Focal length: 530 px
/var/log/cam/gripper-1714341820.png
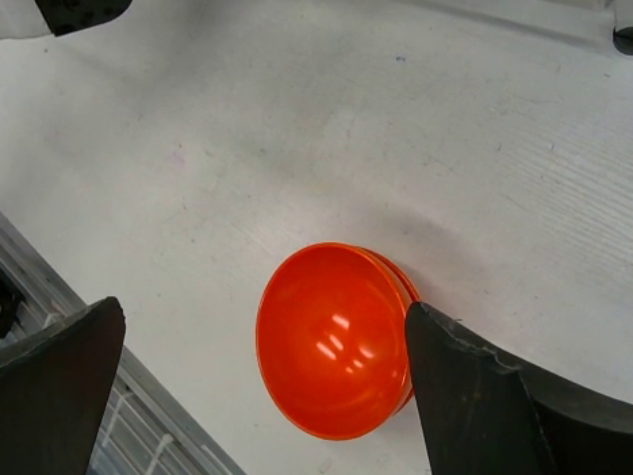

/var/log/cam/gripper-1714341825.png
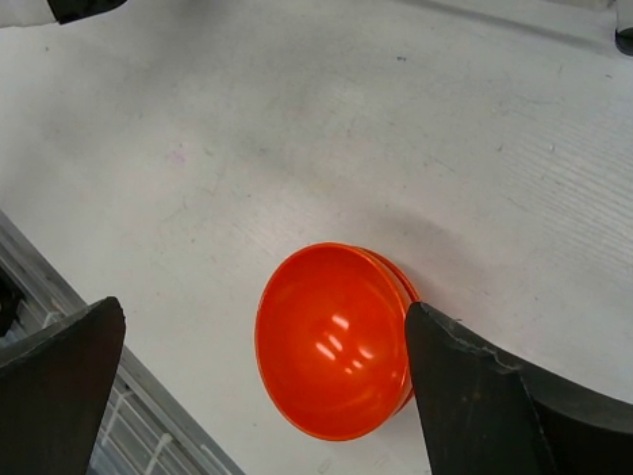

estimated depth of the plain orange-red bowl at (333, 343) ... 0.328 m
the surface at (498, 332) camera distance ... 0.332 m
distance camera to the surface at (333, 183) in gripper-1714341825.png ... 0.399 m
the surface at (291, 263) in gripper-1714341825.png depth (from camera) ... 0.328 m
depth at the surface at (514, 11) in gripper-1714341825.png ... 0.340 m
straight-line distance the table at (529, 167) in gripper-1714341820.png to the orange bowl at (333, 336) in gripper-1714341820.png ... 0.158 m
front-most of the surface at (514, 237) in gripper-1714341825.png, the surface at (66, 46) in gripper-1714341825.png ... the surface at (514, 237) in gripper-1714341825.png
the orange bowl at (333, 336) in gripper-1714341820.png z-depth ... 0.329 m
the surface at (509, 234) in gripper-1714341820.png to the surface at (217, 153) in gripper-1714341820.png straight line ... 0.253 m
